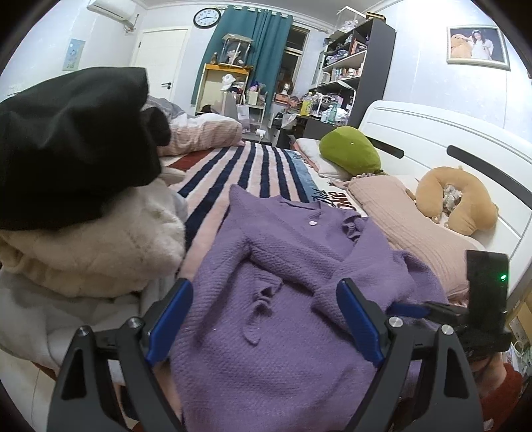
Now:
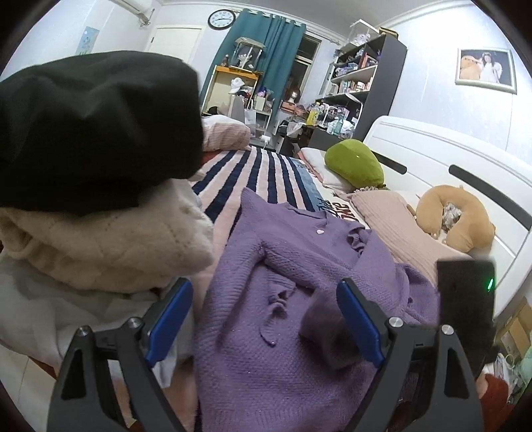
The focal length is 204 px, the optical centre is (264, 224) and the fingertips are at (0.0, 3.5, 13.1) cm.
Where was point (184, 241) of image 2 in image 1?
[144, 246]
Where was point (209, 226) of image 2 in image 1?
[180, 228]
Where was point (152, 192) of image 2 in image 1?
[115, 201]
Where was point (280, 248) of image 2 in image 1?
[265, 243]
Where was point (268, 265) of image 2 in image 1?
[254, 261]
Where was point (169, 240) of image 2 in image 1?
[130, 246]
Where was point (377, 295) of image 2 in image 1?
[372, 287]
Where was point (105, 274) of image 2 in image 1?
[87, 281]
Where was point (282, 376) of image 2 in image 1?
[264, 376]
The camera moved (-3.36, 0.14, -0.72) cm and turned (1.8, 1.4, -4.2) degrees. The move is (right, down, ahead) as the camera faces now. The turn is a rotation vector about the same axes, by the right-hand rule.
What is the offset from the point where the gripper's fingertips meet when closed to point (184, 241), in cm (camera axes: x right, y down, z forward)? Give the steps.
Match in image 1: (144, 246)
Lens distortion: too large to triangulate
Estimated depth ≈ 12.7 cm
Right of the camera ≈ -5.3 cm
Down from the camera ≈ 1.1 cm
From the fingertips = (right, down, depth) − fingertips = (-5.3, 1.1, 12.7) − (0.0, 3.5, 13.1) = (-5.3, -2.4, -0.4) cm
Is that point where the fingertips would close? no
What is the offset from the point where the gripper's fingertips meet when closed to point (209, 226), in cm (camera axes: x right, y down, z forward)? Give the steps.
Match in image 1: (180, 228)
Lens distortion: too large to triangulate
Estimated depth ≈ 18.5 cm
Right of the camera = (x − centre x) × depth ÷ focal length = (209 − 264) × 18.5 ÷ 204 = -5.0 cm
Down from the camera = (y − centre y) × depth ÷ focal length = (226 − 224) × 18.5 ÷ 204 = 0.2 cm
From the fingertips = (right, down, depth) − fingertips = (-5.0, 0.2, 18.5) − (0.0, 3.5, 13.1) = (-5.0, -3.3, 5.4) cm
Is that point where the fingertips would close? no
